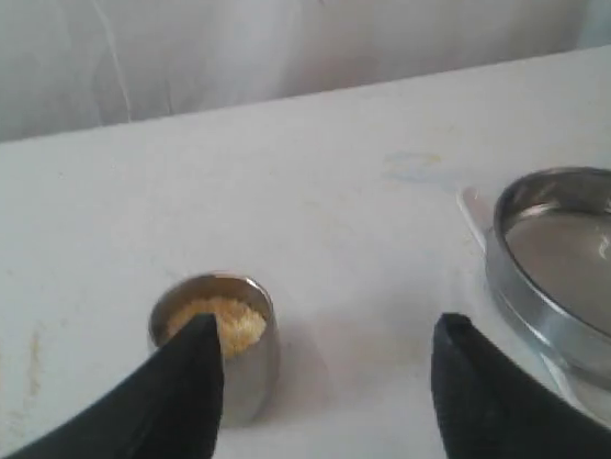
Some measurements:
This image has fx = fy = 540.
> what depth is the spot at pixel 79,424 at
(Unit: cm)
approximately 7.7 centimetres
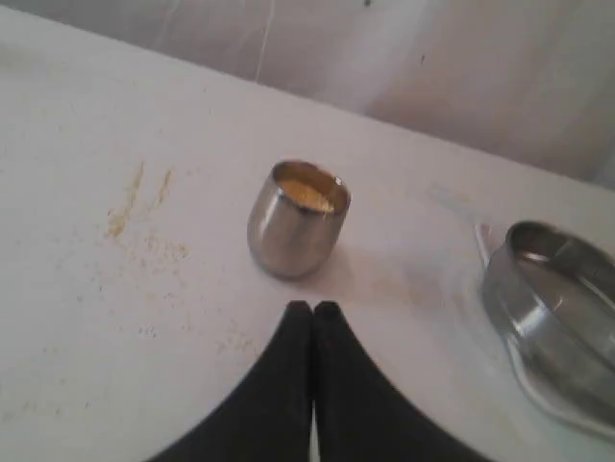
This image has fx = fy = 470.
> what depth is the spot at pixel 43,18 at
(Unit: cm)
approximately 63.8 centimetres
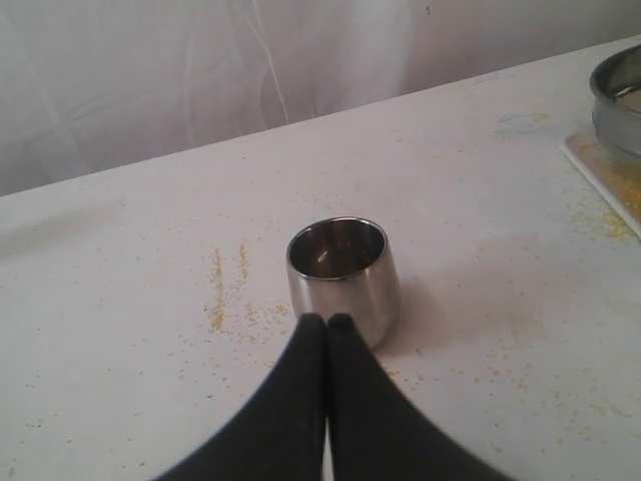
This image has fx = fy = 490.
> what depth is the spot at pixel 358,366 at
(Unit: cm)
approximately 9.0 centimetres
